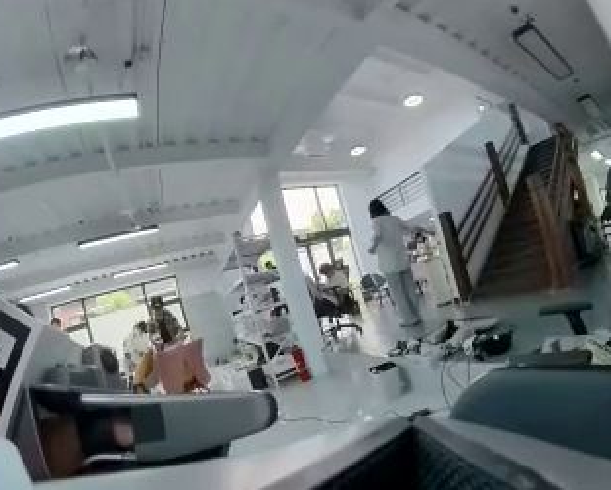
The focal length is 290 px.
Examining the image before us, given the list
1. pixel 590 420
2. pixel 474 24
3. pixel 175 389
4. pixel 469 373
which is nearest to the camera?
pixel 590 420

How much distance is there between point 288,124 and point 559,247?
3121mm

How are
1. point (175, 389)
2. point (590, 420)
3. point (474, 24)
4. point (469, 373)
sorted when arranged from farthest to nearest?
point (175, 389) > point (474, 24) > point (469, 373) > point (590, 420)

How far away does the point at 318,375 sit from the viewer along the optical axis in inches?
133.36

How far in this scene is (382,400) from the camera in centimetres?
209.1

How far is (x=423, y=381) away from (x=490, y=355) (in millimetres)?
603

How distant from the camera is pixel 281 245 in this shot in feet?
12.19

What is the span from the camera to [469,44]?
2158 millimetres

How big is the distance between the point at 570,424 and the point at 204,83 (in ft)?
9.77

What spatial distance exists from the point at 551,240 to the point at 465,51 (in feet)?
6.79

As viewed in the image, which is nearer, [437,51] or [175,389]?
[437,51]

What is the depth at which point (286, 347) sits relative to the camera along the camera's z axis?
3790 millimetres

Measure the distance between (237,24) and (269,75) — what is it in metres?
0.65

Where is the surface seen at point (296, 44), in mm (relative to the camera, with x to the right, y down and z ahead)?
(-158, -1581, 2220)

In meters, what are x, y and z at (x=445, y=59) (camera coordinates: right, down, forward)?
(1.082, -1.649, 2.163)

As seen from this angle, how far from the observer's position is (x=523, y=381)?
1.017 ft

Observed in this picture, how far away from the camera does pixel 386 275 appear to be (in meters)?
3.30

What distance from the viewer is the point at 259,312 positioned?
391.2cm

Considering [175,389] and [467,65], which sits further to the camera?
[175,389]

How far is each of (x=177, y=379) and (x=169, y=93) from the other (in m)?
3.06

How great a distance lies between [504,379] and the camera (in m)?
0.34

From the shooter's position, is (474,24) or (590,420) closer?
(590,420)

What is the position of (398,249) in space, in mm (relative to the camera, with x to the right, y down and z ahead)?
(1024, 46, 3204)
